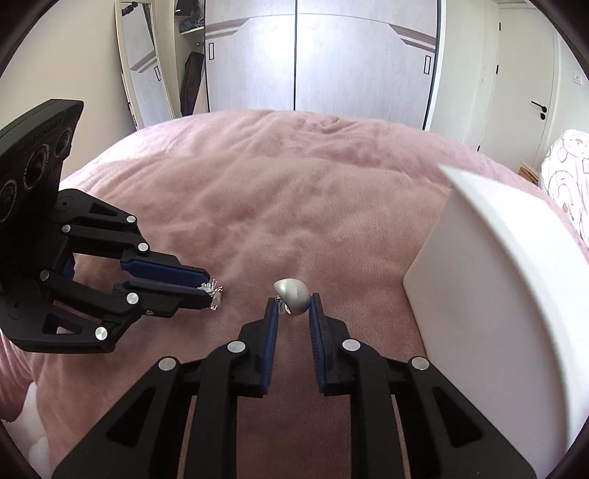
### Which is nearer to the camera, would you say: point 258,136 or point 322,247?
point 322,247

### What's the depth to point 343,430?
roughly 9.4 centimeters

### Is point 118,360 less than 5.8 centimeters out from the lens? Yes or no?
no

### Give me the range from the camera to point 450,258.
roughly 10.5 centimeters

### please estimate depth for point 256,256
roughly 17.9 centimeters

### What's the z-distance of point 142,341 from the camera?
roughly 12.5 centimeters

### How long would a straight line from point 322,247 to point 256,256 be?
roughly 5.4 centimeters

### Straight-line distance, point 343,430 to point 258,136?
roughly 37.2 centimeters

